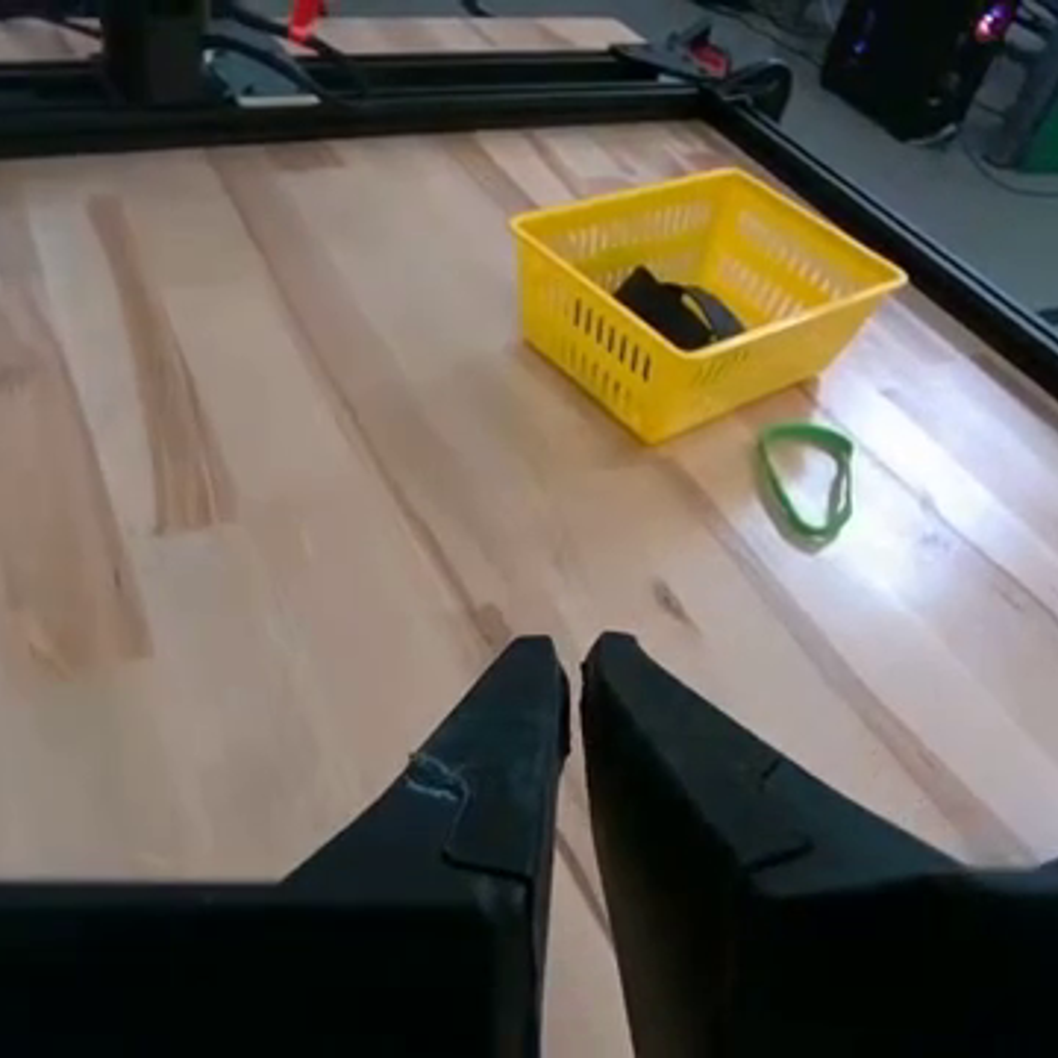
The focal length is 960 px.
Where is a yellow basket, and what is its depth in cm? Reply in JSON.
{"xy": [724, 236], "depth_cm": 49.2}
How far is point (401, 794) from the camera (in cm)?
6.9
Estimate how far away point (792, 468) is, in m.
0.41
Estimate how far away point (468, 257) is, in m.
0.49
